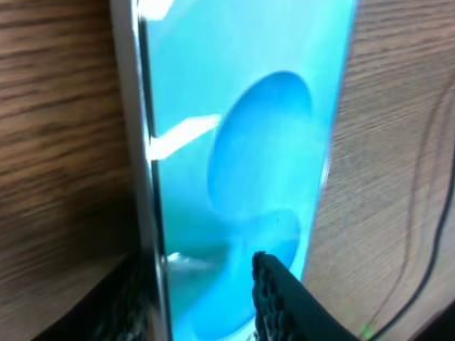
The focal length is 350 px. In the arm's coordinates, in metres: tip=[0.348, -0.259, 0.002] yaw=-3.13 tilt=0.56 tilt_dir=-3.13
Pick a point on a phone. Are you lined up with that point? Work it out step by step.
Phone: at (234, 19)
Going straight down, the gripper lands at: (198, 264)
Error right in the image ≈ 0.009 m
Error up in the image ≈ 0.064 m
Image right, in the arm's axes = (cos(yaw), sin(yaw)) = (cos(-3.13), sin(-3.13)) = (-1.000, -0.012)
Image up, in the arm's axes = (-sin(yaw), cos(yaw)) = (0.012, -1.000)
Move = error right * image right + error up * image up = 0.009 * (-1.000, -0.012) + 0.064 * (0.012, -1.000) = (-0.008, -0.064) m
Target = tip + move = (0.348, -0.259) + (-0.008, -0.064) = (0.340, -0.323) m
Distance to move = sqrt((-0.008)^2 + (-0.064)^2) = 0.064 m
Lined up (within 0.02 m)? 0.064 >= 0.02, so no
